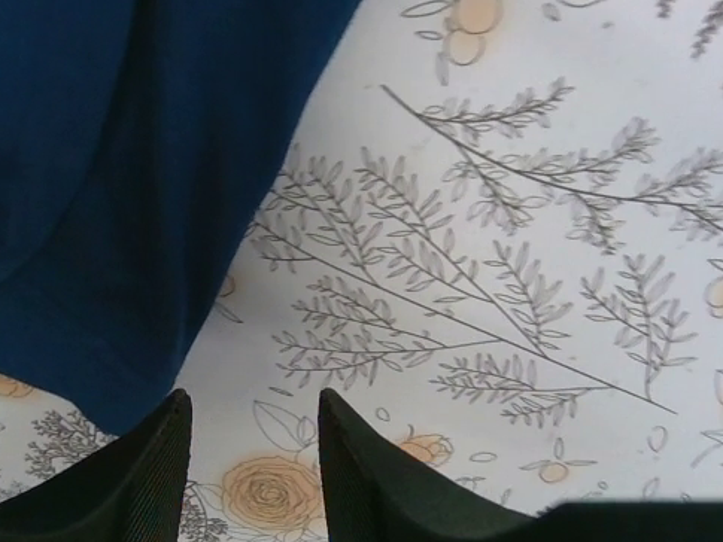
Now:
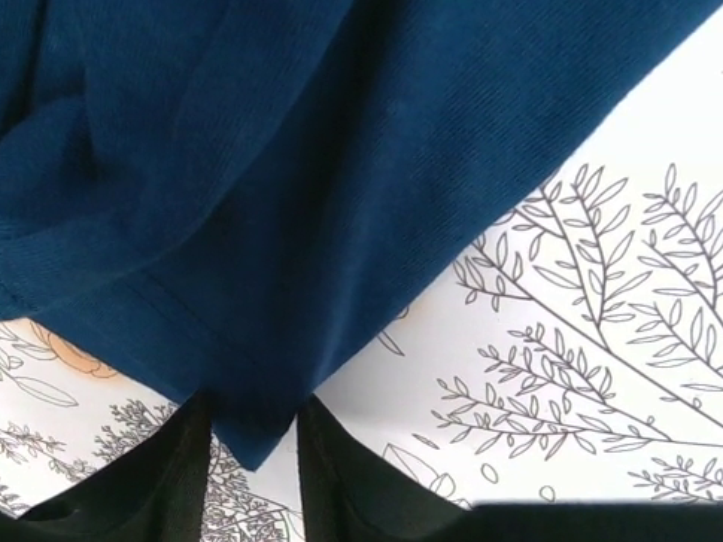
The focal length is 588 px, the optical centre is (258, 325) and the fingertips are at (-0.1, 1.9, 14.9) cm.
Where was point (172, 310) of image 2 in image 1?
[61, 321]
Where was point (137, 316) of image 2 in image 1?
[32, 326]
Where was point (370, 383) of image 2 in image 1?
[226, 351]
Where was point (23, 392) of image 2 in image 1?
out of view
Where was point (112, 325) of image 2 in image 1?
[13, 336]
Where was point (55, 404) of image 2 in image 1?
out of view
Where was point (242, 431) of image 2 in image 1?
[125, 413]
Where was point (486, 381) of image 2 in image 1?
[306, 330]
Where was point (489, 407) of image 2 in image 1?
[315, 350]
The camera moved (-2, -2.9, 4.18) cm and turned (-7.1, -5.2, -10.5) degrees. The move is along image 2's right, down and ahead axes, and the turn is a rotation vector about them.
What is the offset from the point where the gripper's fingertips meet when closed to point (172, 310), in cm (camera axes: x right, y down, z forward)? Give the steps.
Same point in image 1: (61, 321)
Lens distortion: small
With the camera's turn undone = (61, 321) rotated by (7.1, 5.2, 10.5) degrees = (127, 218)
Shift in y = 218 - 310 = -92 px
Pixels from centre = 218 - 325 = -107 px
Depth = (focal length × move down - pixels from centre × move ahead) / shift = (588 × (-2.9) - (-107) × 4.18) / (-92) = (-1705.2 - (-447.26)) / (-92) = -1257.94 / (-92) = 13.7 cm
Right of the camera = (x - centre x) × depth / focal length = (172 - 258) × 13.7 / 588 = -2.0 cm
Down from the camera = (y - centre y) × depth / focal length = (310 - 325) × 13.7 / 588 = -0.3 cm
Offset = (right, down, depth) - fingertips = (-2.0, -0.3, 13.7) - (-0.1, 1.9, 14.9) = (-1.9, -2.2, -1.2) cm
Between the fingers? no
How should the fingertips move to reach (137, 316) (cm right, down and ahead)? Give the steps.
Same point in image 1: (32, 326)
Lens distortion: small
With the camera's turn undone = (32, 326) rotated by (7.1, 5.2, 10.5) degrees = (99, 218)
Shift in y = 218 - 316 = -98 px
Pixels from centre = 218 - 325 = -107 px
Depth = (focal length × move down - pixels from centre × move ahead) / shift = (588 × (-2.9) - (-107) × 4.18) / (-98) = (-1705.2 - (-447.26)) / (-98) = -1257.94 / (-98) = 12.8 cm
Right of the camera = (x - centre x) × depth / focal length = (137 - 258) × 12.8 / 588 = -2.6 cm
Down from the camera = (y - centre y) × depth / focal length = (316 - 325) × 12.8 / 588 = -0.2 cm
Offset = (right, down, depth) - fingertips = (-2.6, -0.2, 12.8) - (-0.1, 1.9, 14.9) = (-2.5, -2.1, -2.1) cm
Between the fingers? no
